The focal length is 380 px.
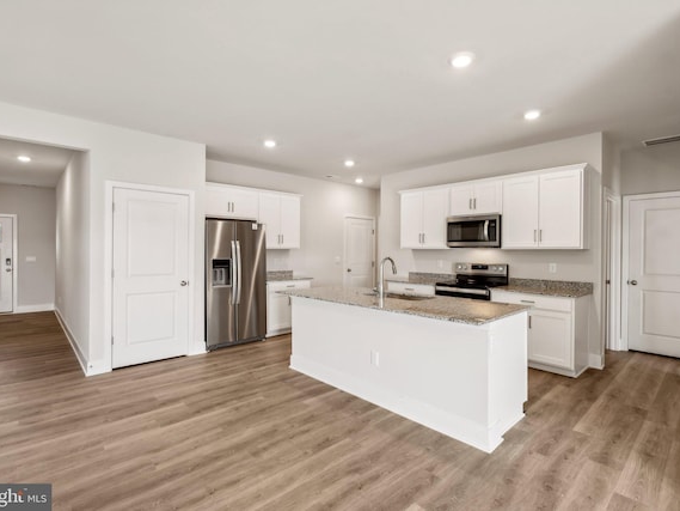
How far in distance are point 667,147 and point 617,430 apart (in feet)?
11.8

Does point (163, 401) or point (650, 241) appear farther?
point (650, 241)

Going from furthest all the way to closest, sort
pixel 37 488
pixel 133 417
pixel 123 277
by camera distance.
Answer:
1. pixel 123 277
2. pixel 133 417
3. pixel 37 488

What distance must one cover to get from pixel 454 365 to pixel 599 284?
248 cm

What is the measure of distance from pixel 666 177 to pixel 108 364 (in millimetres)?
6673

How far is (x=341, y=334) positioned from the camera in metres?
3.52

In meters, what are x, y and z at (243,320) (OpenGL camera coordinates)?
(-1.29, -0.86, -5.10)

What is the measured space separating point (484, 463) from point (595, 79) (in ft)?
9.29

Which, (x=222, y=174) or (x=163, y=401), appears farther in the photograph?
(x=222, y=174)

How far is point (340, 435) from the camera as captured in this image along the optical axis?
265 centimetres

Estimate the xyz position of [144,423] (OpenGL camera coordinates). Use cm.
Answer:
(-147, -126, -288)

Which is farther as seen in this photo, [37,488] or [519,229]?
[519,229]

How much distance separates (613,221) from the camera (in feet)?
15.2

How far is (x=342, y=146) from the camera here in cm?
468

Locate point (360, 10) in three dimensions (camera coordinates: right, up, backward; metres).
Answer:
(0.11, 1.34, -2.06)

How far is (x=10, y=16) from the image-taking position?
2.21 m

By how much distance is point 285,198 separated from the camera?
5.88 metres

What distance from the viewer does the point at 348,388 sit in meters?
3.42

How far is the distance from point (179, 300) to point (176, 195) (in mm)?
1240

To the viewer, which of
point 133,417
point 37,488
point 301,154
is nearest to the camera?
point 37,488

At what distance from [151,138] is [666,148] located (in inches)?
236

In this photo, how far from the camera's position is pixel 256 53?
8.31 feet

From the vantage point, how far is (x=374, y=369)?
10.5 ft
